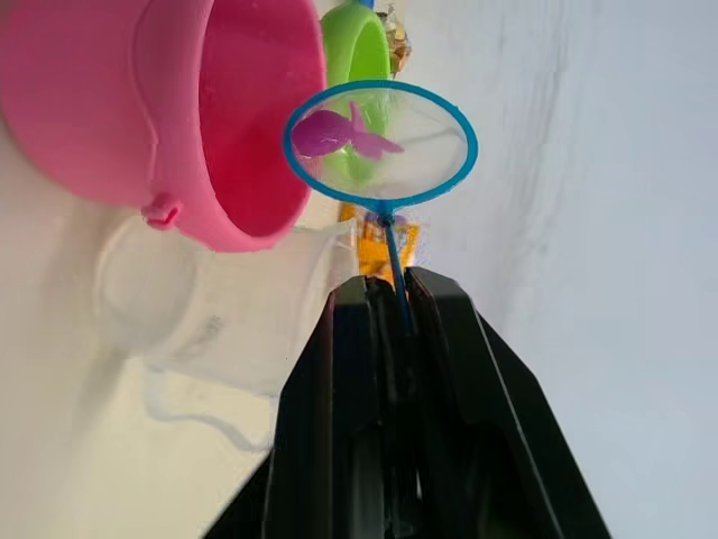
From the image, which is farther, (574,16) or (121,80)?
(574,16)

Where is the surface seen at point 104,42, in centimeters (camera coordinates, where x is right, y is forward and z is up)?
(-6.9, 11.8, 6.1)

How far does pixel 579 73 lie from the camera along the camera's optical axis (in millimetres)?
604

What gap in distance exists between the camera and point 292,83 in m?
0.189

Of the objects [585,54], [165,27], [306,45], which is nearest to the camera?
[165,27]

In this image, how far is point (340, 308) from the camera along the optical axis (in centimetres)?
7.3

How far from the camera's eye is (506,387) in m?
0.061

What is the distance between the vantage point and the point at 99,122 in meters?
0.129

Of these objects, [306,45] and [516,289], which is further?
[516,289]

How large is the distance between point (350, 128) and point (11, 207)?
0.125 metres

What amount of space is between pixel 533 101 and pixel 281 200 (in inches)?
22.96

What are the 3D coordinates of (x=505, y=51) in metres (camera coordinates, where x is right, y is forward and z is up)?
(0.215, 0.636, 0.314)

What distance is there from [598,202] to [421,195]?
1.857 feet

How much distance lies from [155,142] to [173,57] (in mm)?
24

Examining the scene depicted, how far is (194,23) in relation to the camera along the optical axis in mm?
110

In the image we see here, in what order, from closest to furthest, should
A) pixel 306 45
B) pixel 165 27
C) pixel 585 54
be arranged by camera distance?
pixel 165 27
pixel 306 45
pixel 585 54

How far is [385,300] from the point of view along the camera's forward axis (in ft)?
0.256

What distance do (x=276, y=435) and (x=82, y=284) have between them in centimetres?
16.8

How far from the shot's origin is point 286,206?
180 mm

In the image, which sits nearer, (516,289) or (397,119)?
(397,119)

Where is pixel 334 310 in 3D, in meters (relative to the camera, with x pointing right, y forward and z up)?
(-0.004, 0.072, -0.007)

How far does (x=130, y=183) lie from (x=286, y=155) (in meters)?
0.052

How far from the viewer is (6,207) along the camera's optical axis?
0.487ft
